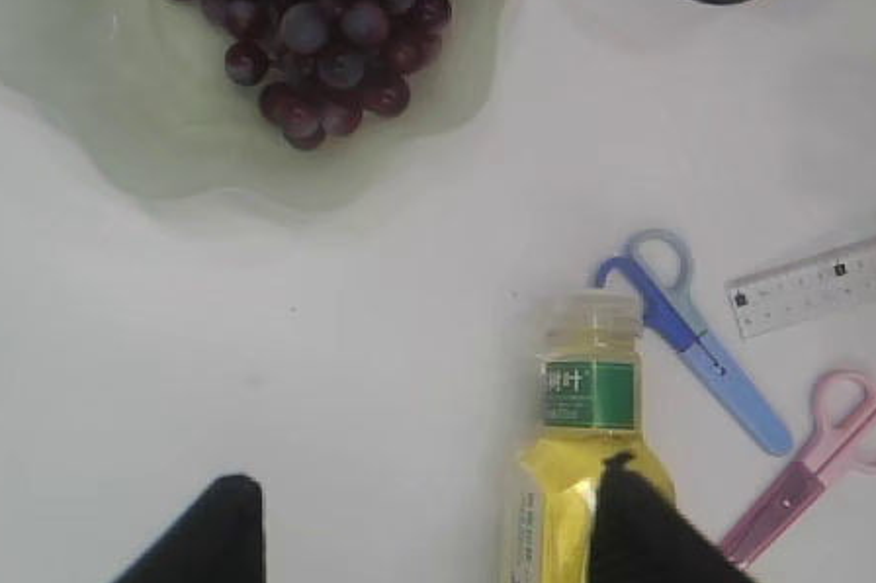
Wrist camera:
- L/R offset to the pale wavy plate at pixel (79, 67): 141 millimetres left
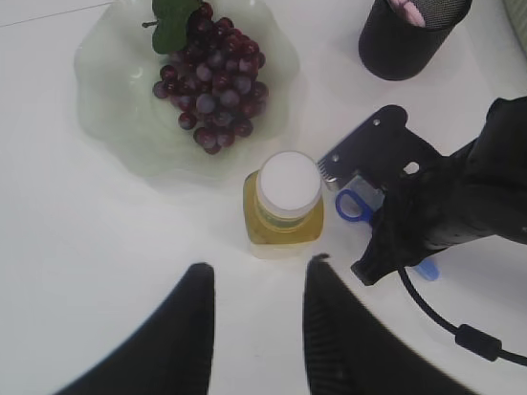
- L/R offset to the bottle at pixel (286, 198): 18 millimetres right
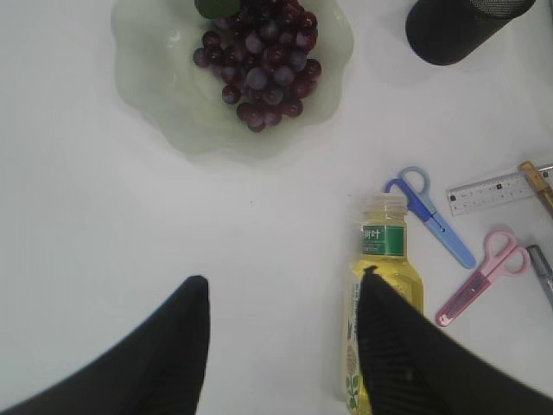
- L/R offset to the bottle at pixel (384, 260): 94 millimetres right
